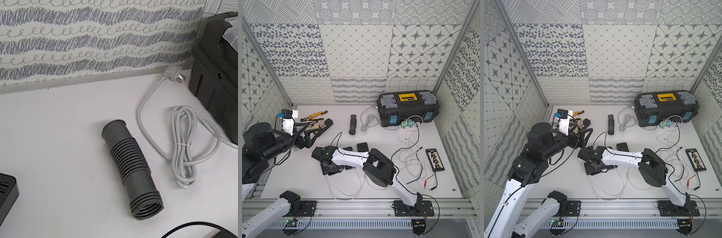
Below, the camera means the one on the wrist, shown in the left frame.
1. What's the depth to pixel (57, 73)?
732 millimetres
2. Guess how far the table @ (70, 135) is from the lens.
628 millimetres
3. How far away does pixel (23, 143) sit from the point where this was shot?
611 millimetres
